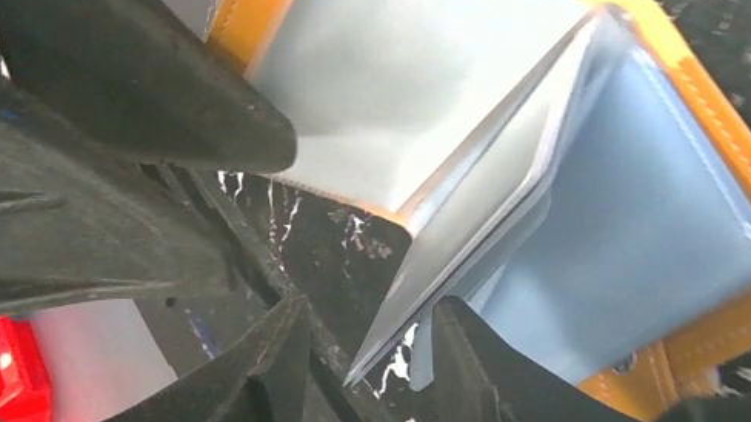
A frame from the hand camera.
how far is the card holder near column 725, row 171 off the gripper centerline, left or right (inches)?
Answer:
Right: 2.8 in.
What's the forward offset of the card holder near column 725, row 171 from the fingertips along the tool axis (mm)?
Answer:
Roughly 11 mm.
